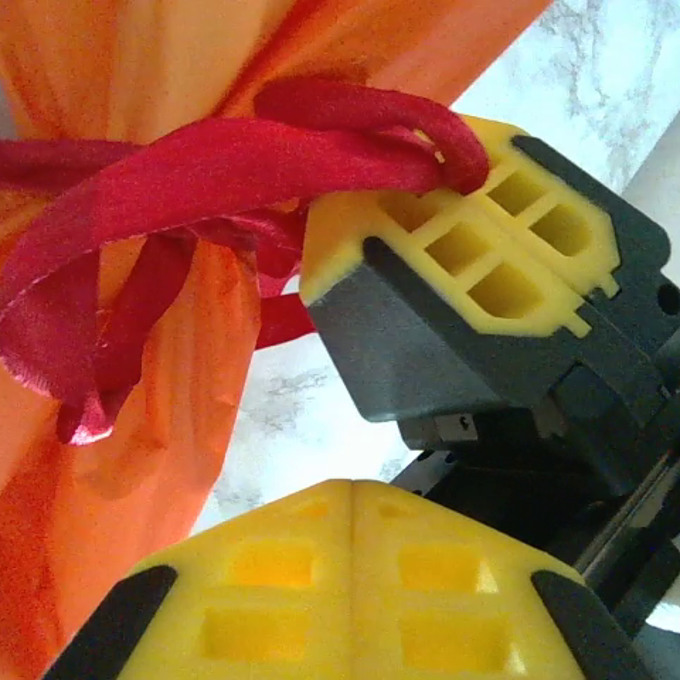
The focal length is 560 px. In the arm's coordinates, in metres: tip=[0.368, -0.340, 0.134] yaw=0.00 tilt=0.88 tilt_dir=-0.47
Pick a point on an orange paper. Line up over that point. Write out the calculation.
Orange paper: at (20, 524)
Spot straight below the gripper: (154, 325)
Offset right in the image ~ -0.048 m
Offset up in the image ~ -0.045 m
Image right, in the arm's axes = (cos(yaw), sin(yaw)) = (cos(0.00), sin(0.00)) = (1.000, 0.000)
Image up, in the arm's axes = (-sin(yaw), cos(yaw)) = (0.000, 1.000)
Move = offset right * image right + offset up * image up = -0.048 * (1.000, 0.000) + (-0.045) * (0.000, 1.000) = (-0.048, -0.045) m
Target = tip + move = (0.368, -0.340) + (-0.048, -0.045) = (0.320, -0.385) m
Length of the move = sqrt((-0.048)**2 + (-0.045)**2) = 0.066 m
Lined up before moving (within 0.02 m)? 0.066 >= 0.02, so no
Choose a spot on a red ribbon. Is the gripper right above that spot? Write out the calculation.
Red ribbon: at (210, 180)
Spot straight below the gripper: (154, 325)
Offset right in the image ~ 0.007 m
Offset up in the image ~ 0.046 m
Image right, in the arm's axes = (cos(yaw), sin(yaw)) = (cos(0.00), sin(0.00)) = (1.000, 0.000)
Image up, in the arm's axes = (-sin(yaw), cos(yaw)) = (0.000, 1.000)
Move = offset right * image right + offset up * image up = 0.007 * (1.000, 0.000) + 0.046 * (0.000, 1.000) = (0.007, 0.046) m
Target = tip + move = (0.368, -0.340) + (0.007, 0.046) = (0.375, -0.294) m
Length of the move = sqrt(0.007**2 + 0.046**2) = 0.047 m
Lined up (within 0.02 m)? 0.047 >= 0.02, so no
